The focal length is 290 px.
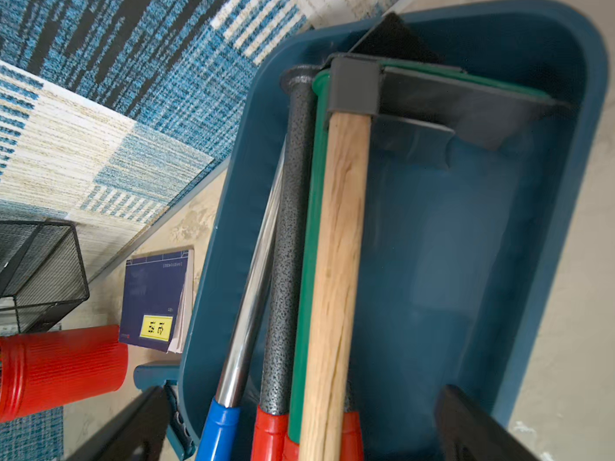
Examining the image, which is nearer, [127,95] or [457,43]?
[457,43]

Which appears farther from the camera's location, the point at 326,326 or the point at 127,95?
the point at 127,95

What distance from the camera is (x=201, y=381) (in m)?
0.30

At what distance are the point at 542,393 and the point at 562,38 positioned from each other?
195 mm

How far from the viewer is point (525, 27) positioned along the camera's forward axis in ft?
0.55

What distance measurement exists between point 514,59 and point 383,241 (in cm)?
14.3

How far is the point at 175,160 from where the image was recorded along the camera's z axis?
0.42 m

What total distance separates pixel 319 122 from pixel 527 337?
6.49 inches

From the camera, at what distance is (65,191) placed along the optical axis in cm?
40.6

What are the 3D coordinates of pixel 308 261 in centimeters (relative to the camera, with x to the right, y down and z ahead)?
(0.0, 1.9, 19.0)

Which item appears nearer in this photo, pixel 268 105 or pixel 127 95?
pixel 268 105

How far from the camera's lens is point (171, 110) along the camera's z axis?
1.140ft

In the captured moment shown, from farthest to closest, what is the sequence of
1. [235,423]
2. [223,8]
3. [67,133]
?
[67,133] > [223,8] > [235,423]

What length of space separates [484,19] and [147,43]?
0.28m

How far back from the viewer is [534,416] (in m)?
0.19

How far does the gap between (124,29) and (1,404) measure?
0.45m

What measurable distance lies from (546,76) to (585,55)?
34 millimetres

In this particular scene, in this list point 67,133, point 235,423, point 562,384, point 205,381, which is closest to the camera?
point 562,384

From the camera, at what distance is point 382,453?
0.785 feet

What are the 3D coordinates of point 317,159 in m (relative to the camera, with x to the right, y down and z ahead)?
(0.006, -0.044, 0.196)

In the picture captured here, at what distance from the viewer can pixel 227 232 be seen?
0.29 meters

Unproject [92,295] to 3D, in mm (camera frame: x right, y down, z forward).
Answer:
(-452, 127, 601)

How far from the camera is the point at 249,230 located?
31.0 centimetres
